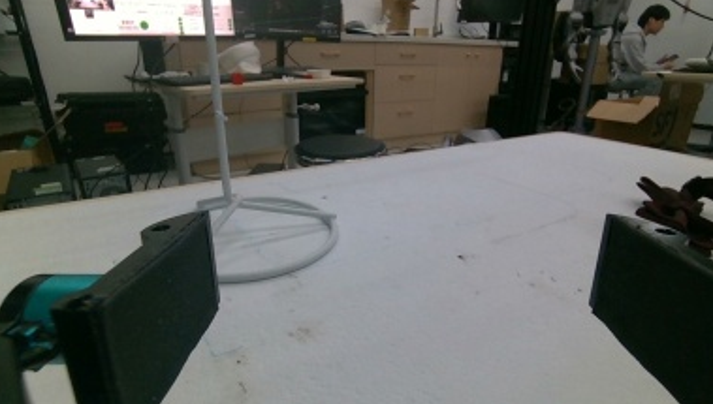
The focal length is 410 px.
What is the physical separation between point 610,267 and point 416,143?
3.243m

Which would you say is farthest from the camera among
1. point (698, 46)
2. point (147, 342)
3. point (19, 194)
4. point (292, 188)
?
point (698, 46)

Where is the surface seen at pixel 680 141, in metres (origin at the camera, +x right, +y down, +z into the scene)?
(1.763, -0.328, 2.182)

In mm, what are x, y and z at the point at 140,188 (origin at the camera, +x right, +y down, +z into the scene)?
(-1212, -73, 2302)

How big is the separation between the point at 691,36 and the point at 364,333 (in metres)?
4.002

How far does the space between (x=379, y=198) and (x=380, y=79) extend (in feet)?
8.821

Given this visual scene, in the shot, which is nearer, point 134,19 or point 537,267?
point 537,267

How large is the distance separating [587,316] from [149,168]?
270.8 centimetres

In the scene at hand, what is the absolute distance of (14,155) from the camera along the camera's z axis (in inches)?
74.31

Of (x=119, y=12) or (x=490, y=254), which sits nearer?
(x=490, y=254)

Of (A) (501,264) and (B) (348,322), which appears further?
(A) (501,264)

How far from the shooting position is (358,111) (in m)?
2.977

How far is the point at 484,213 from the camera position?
1.171ft

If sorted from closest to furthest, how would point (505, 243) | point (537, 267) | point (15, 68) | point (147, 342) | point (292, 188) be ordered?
point (147, 342) < point (537, 267) < point (505, 243) < point (292, 188) < point (15, 68)

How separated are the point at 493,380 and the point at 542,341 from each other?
0.042m

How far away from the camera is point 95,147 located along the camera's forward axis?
239.9 cm

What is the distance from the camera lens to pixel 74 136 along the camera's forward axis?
233.7 centimetres

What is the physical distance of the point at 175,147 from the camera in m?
1.735

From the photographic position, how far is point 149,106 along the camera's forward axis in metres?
2.351

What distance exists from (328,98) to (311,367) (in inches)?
108.86

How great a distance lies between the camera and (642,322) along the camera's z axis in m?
0.077

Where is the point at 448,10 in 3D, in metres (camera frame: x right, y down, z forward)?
(0.756, -1.572, 3.348)

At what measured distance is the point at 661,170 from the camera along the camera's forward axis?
1.626 ft
